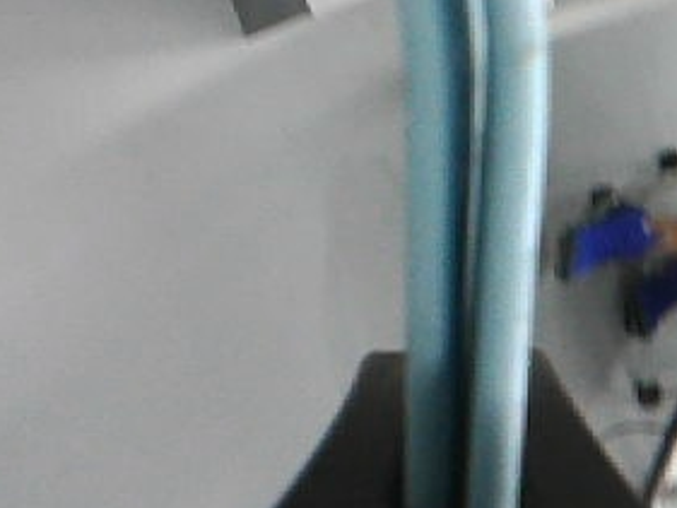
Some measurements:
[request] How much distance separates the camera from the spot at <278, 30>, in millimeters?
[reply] 1517
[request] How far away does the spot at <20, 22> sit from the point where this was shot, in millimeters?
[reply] 1262
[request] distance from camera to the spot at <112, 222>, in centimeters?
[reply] 131.9
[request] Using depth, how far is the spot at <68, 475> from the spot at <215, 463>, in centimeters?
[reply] 20.4
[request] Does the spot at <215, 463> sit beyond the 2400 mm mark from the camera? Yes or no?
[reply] no
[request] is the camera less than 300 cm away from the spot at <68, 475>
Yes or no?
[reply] yes
